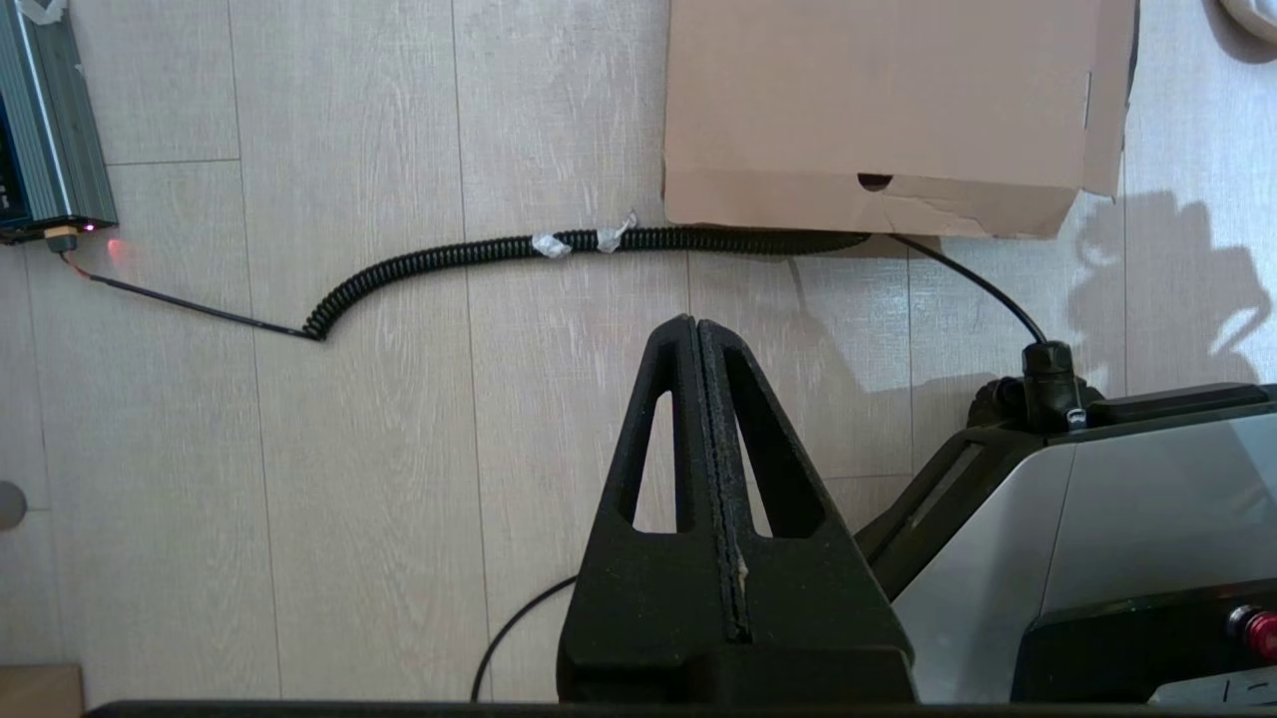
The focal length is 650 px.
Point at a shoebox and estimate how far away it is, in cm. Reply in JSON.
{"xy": [878, 100], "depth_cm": 46.5}
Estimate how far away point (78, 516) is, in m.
0.626
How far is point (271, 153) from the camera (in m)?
0.599
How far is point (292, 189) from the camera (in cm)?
60.2
